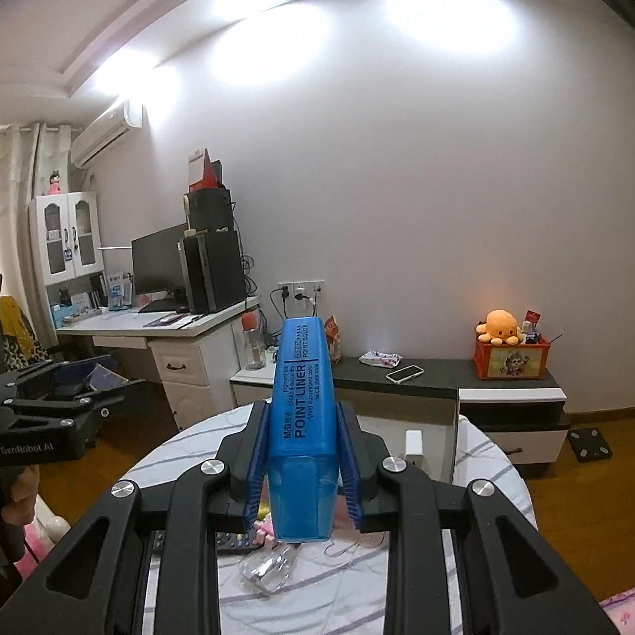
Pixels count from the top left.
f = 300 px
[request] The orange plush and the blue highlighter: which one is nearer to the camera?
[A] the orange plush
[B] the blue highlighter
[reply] B
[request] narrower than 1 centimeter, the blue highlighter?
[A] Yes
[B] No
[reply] B
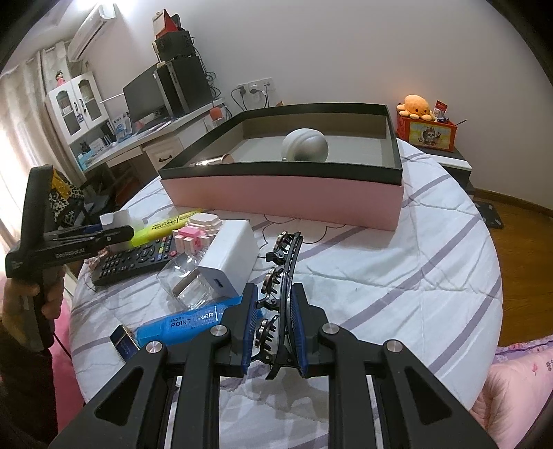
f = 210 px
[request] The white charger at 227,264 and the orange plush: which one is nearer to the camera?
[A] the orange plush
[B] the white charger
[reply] B
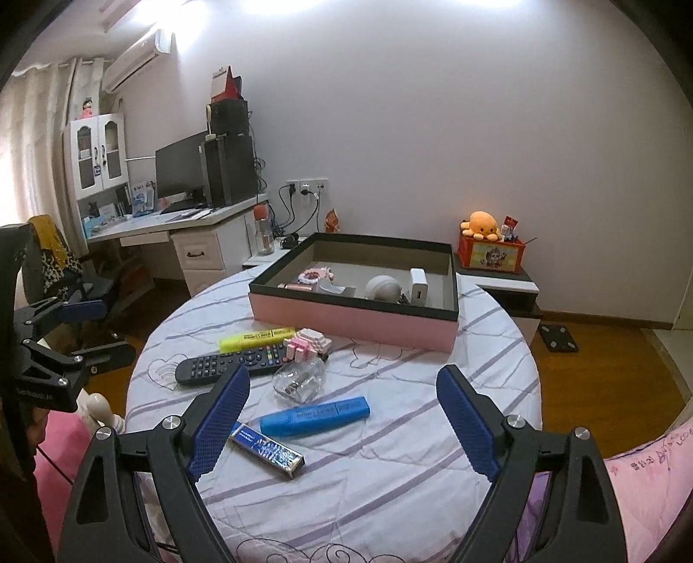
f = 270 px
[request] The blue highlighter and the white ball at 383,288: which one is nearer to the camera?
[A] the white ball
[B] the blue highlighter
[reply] B
